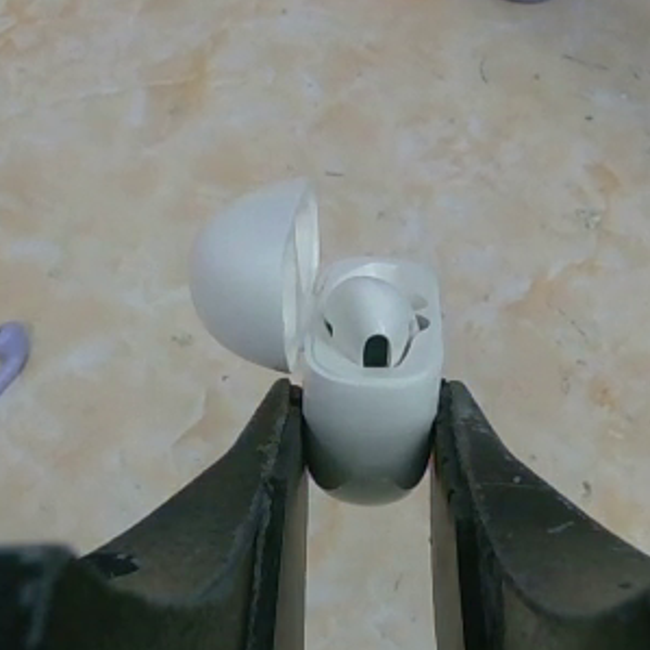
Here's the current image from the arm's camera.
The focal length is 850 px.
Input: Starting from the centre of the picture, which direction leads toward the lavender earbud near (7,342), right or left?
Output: left
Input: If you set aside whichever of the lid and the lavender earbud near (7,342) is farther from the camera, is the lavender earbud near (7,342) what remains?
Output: no
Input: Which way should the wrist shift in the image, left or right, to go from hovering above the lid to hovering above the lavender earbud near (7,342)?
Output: left
